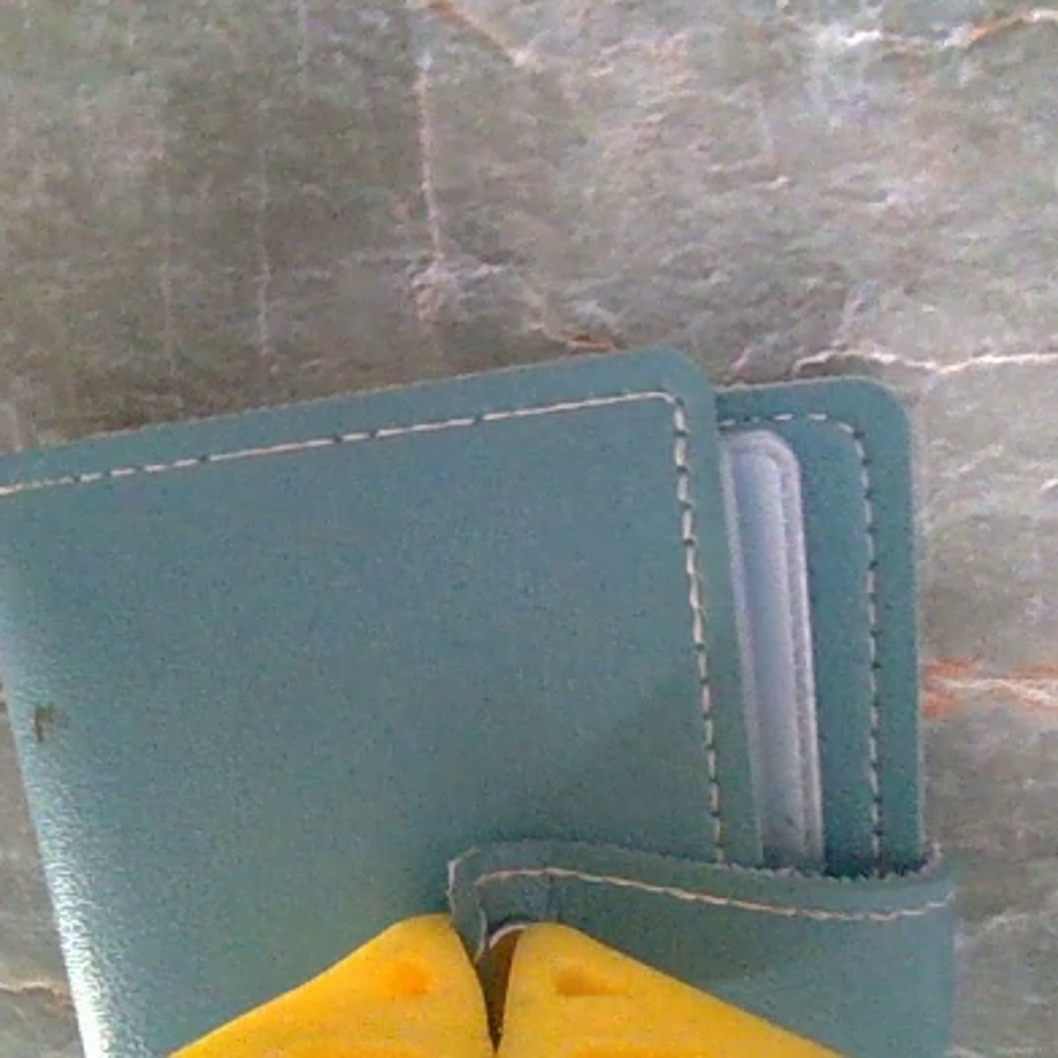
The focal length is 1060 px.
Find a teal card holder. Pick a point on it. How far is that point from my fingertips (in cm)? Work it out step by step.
Where the fingertips would meet: at (507, 981), depth ≈ 9.3 cm
Teal card holder: at (363, 661), depth ≈ 9.1 cm
Forward = object depth − fingertip depth = 9.1 − 9.3 = -0.2 cm
Right of the fingertips ≈ -1.2 cm
Down from the fingertips ≈ -2.8 cm
Distance = √(forward² + right² + down²) = √((-0.2)² + (-1.2)² + (-2.8)²) = 3.1 cm
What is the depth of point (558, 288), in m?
0.10
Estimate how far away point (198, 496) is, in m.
0.09
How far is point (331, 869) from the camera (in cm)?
9.5
